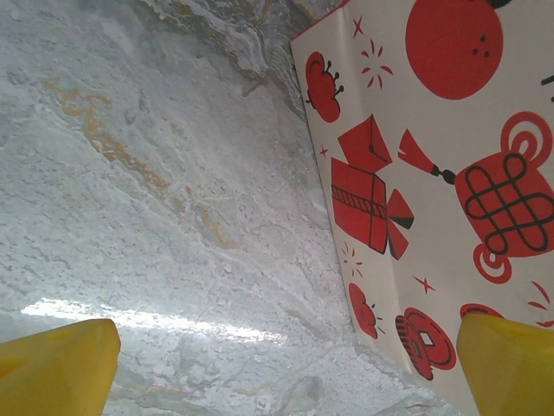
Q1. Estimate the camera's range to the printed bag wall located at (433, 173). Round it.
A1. Estimated at 5 in.

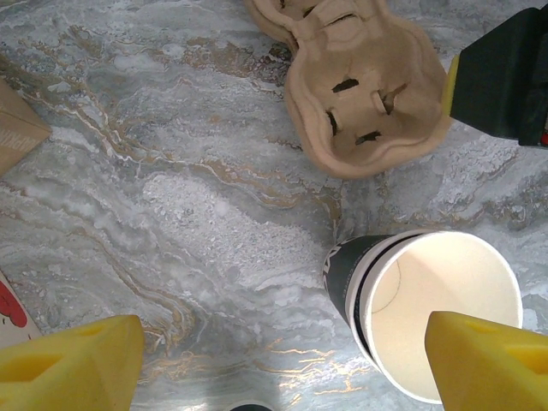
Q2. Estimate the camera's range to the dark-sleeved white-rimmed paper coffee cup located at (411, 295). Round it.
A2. Estimated at 10 in.

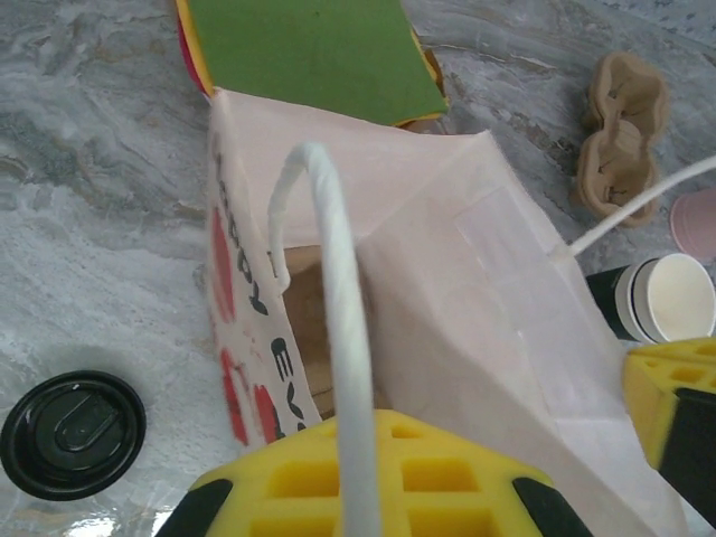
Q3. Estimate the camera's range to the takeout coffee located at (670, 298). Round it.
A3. Estimated at 17 in.

